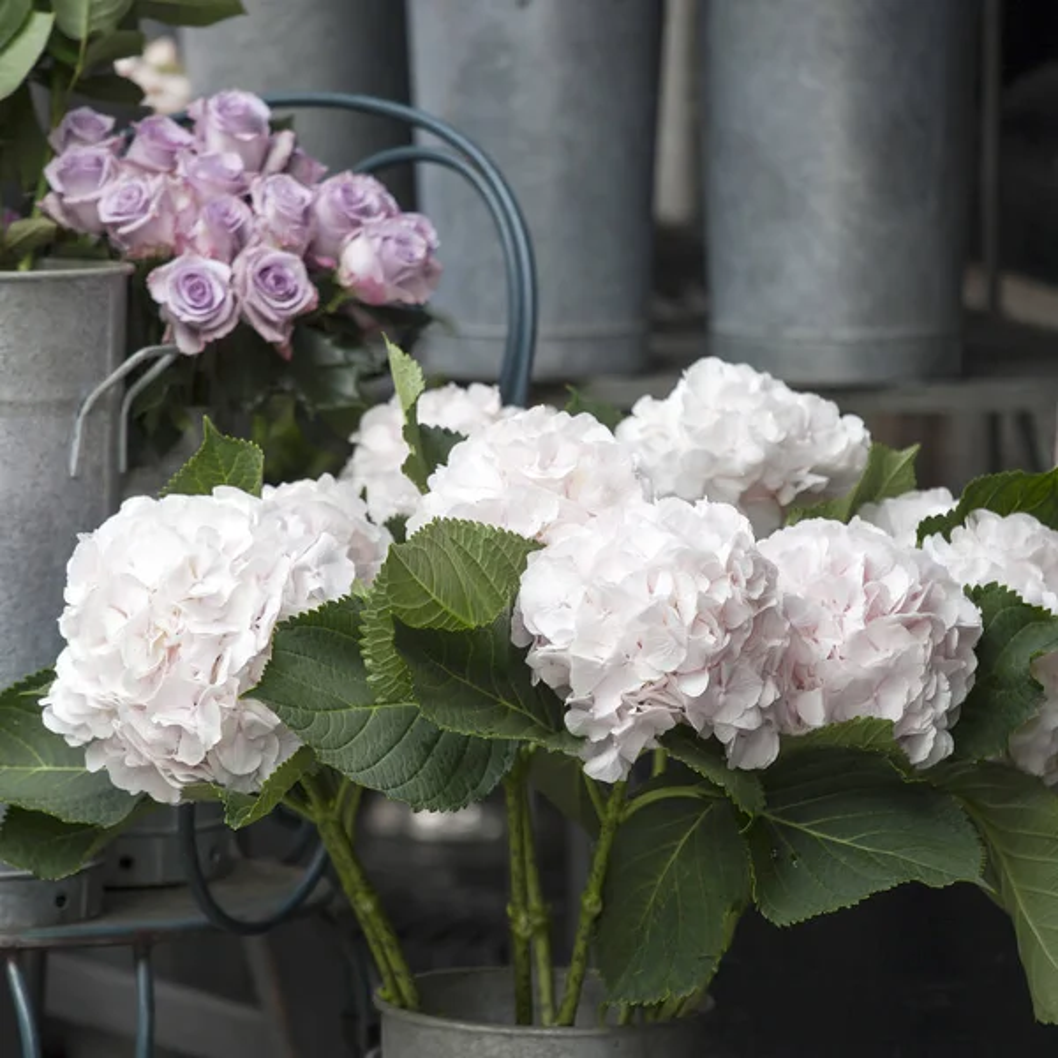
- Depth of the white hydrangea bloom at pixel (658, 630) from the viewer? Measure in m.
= 1.82
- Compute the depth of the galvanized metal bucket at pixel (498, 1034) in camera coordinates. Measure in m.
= 1.97
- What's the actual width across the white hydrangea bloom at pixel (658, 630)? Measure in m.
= 0.17
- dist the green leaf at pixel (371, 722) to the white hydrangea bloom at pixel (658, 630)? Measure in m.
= 0.20
